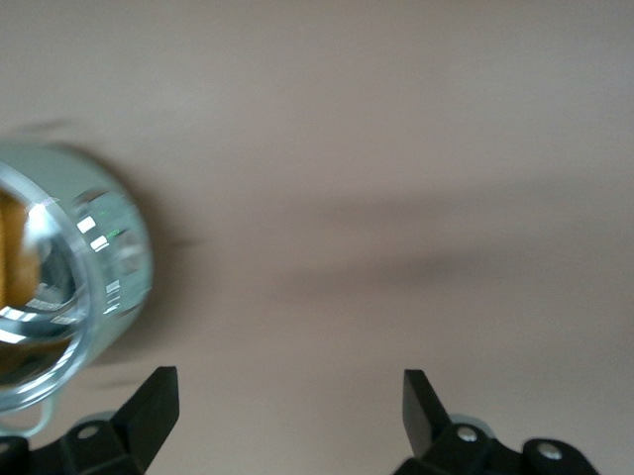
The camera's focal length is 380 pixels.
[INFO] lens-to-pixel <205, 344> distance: 0.48 m
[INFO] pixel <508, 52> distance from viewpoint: 0.42 m
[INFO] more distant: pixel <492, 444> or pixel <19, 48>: pixel <19, 48>
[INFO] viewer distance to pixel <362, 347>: 0.49 m
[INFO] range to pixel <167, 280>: 0.46 m
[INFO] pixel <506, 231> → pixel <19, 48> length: 0.58 m
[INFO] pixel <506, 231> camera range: 0.47 m
